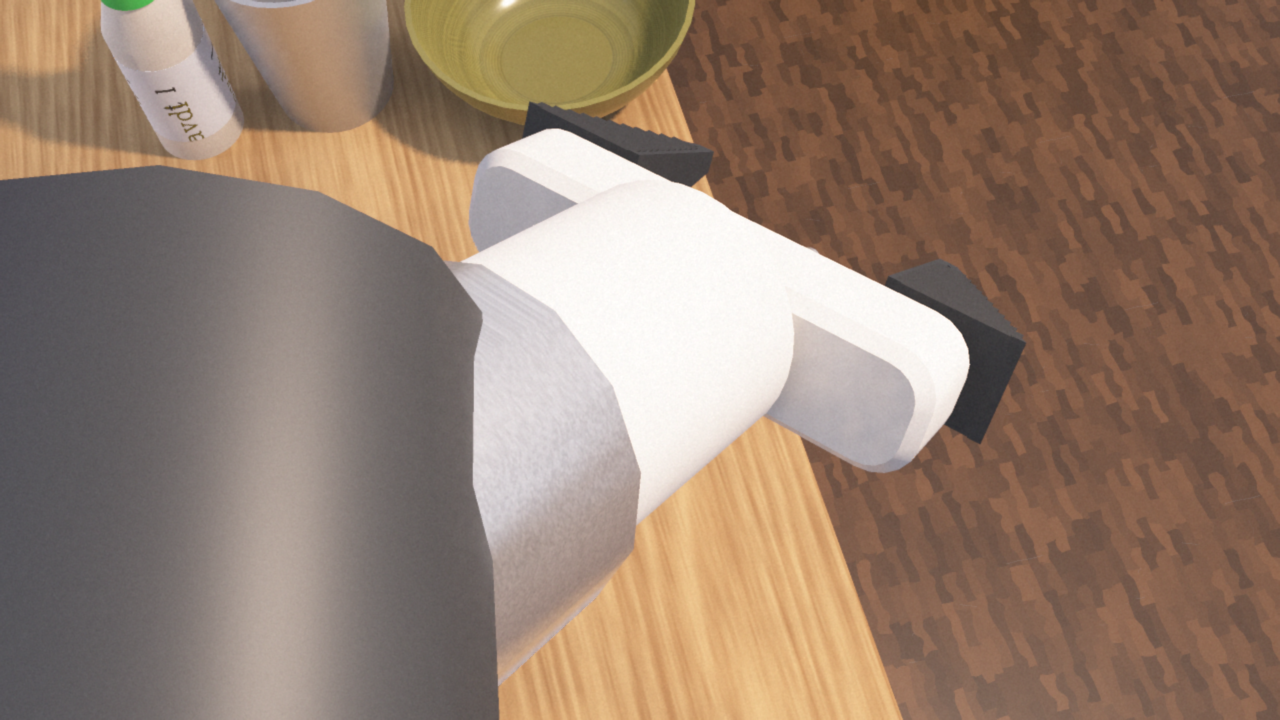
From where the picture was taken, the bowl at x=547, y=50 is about 0.70 meters away.
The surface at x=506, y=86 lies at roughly 0.68 meters from the camera.
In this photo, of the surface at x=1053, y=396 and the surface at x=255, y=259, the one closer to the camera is the surface at x=255, y=259.
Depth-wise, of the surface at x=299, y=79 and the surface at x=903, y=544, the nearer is the surface at x=299, y=79.
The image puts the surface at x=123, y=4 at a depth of 0.59 meters.
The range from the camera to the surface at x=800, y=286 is 0.29 meters.
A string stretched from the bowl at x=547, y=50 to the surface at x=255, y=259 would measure 0.54 meters.
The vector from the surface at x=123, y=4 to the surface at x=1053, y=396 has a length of 0.94 meters.
